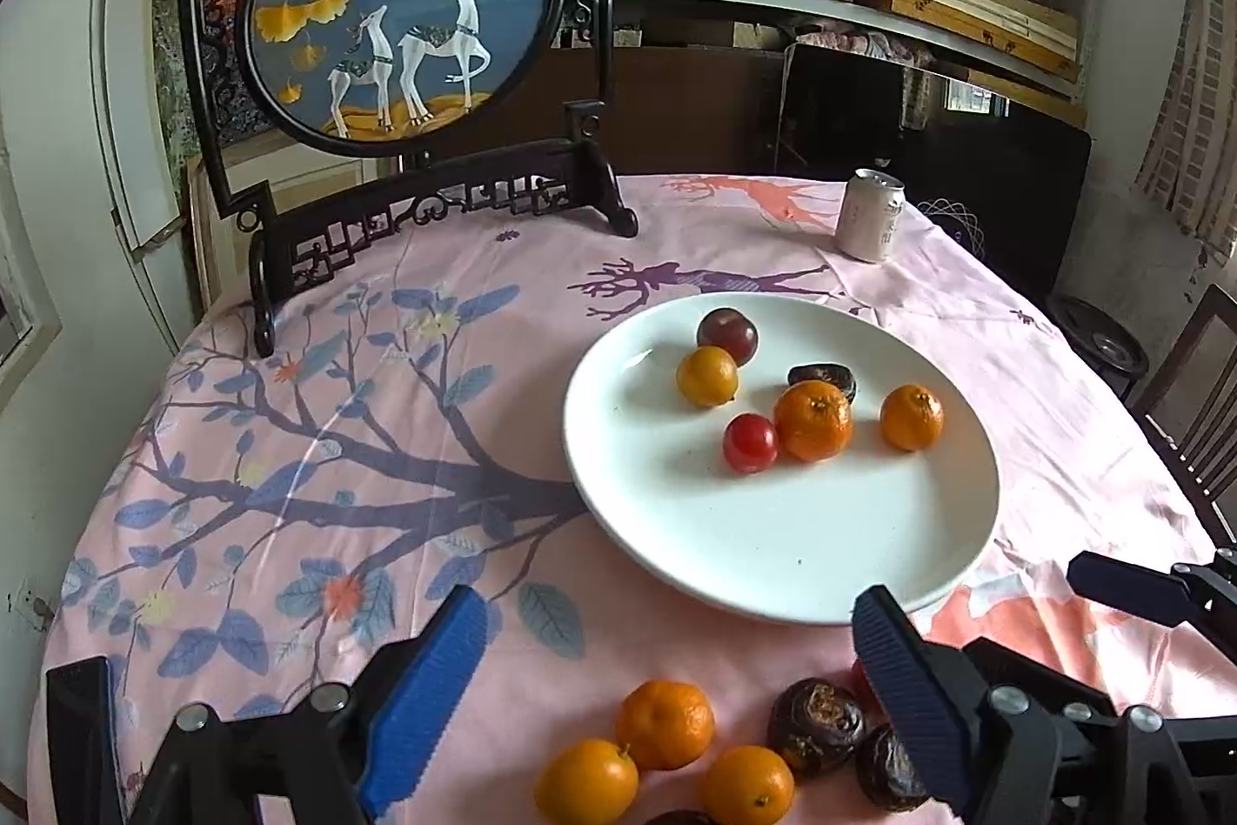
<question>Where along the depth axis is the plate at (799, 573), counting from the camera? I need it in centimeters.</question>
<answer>Estimated at 25.2cm.</answer>
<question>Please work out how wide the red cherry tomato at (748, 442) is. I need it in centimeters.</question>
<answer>The red cherry tomato at (748, 442): about 3.0cm.</answer>
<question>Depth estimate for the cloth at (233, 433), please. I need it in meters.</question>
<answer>0.303m.</answer>
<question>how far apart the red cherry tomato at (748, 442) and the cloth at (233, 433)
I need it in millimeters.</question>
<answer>368mm</answer>
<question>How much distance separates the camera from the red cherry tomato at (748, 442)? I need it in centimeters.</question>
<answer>Somewhere near 28.3cm.</answer>
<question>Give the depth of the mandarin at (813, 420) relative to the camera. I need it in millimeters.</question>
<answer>Maybe 286mm.</answer>
